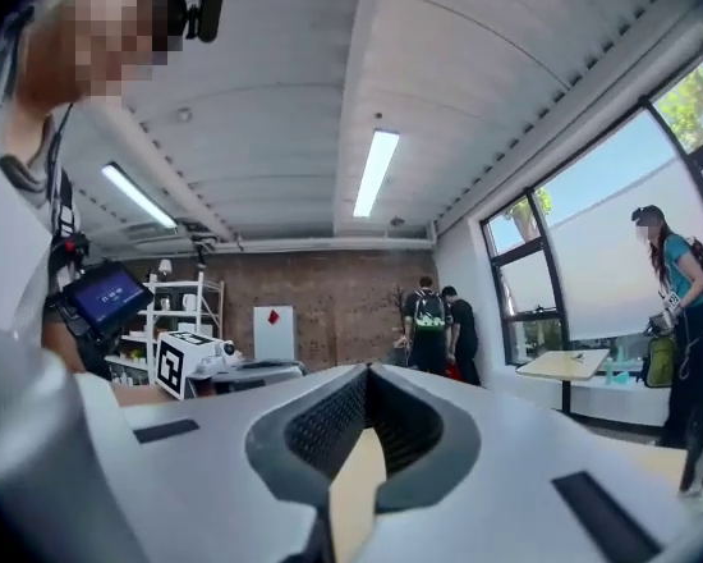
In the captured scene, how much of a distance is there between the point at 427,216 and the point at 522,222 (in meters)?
1.374

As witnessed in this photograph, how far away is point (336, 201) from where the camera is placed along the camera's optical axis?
6.849 feet

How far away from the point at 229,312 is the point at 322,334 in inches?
56.46

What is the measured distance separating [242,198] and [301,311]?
67.25 inches

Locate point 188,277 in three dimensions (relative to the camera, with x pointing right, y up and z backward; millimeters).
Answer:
(-2648, 40, -2722)

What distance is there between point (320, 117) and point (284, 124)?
0.297m

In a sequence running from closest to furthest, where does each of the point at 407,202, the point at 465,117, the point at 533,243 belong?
1. the point at 465,117
2. the point at 533,243
3. the point at 407,202

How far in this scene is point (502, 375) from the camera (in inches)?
71.16

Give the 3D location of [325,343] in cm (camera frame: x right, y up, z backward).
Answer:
(-38.4, -89.7, -278.6)

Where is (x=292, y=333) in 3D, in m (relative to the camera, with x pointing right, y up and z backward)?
(-0.699, -0.608, -2.246)

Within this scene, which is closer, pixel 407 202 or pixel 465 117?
pixel 465 117

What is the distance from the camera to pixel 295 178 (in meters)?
1.904

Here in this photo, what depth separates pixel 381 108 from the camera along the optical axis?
1.138 metres

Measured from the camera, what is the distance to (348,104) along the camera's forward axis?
98.8 centimetres

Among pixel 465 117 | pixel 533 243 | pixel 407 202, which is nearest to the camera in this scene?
pixel 465 117

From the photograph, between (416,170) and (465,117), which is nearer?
(465,117)

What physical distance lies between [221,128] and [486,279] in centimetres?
319.7

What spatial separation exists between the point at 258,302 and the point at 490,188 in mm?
3392

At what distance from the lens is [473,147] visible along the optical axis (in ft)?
4.691

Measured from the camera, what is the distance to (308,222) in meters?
2.844

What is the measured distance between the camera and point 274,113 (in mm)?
1141

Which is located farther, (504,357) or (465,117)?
(504,357)

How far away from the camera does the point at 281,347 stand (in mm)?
2189
